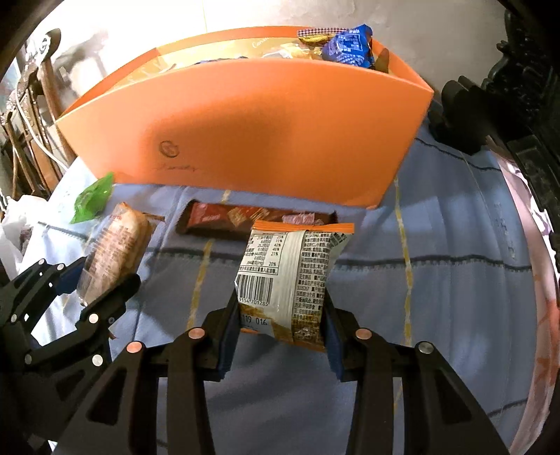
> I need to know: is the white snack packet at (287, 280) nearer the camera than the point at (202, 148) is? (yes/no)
yes
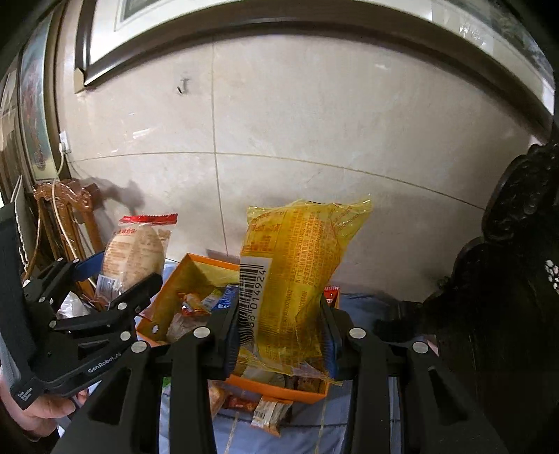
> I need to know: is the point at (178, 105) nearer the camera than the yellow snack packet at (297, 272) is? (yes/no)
no
